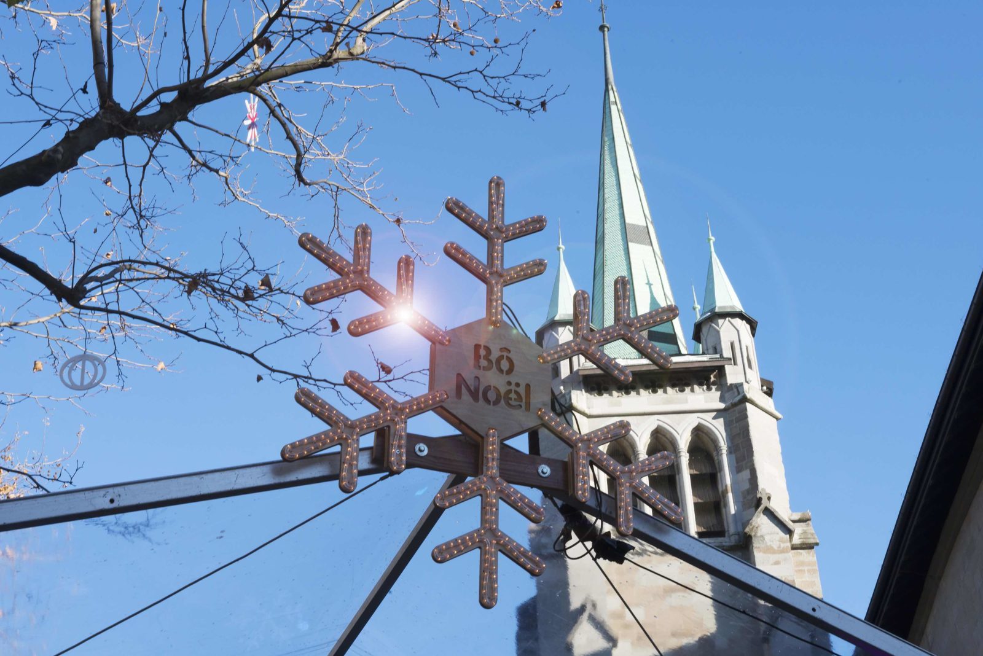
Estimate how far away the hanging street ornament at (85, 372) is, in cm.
777.0
